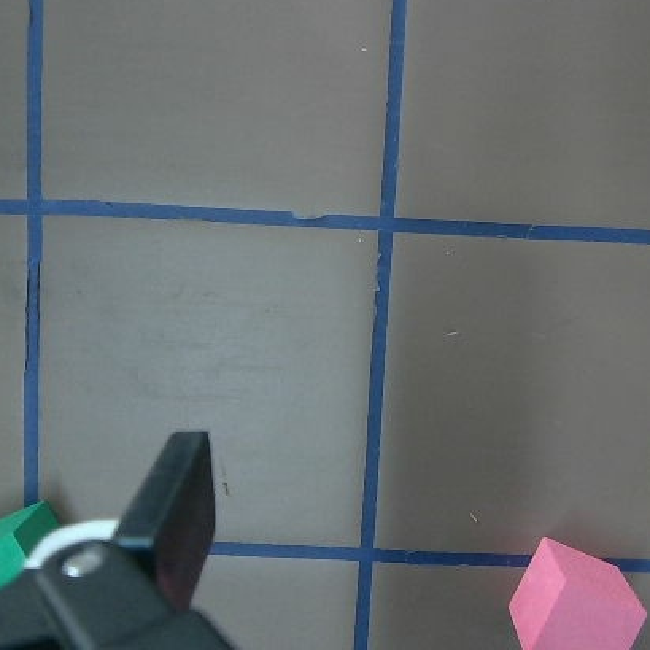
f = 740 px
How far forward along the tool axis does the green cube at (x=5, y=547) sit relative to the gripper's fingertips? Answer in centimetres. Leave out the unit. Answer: 27
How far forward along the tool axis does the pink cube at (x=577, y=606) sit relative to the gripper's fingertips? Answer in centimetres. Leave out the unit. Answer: 27
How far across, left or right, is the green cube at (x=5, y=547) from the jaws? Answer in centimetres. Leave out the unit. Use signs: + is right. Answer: -25
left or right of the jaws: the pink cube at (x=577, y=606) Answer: right
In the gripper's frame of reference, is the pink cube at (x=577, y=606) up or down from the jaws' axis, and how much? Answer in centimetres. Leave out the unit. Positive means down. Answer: 24
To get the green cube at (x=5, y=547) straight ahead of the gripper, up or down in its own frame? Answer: down
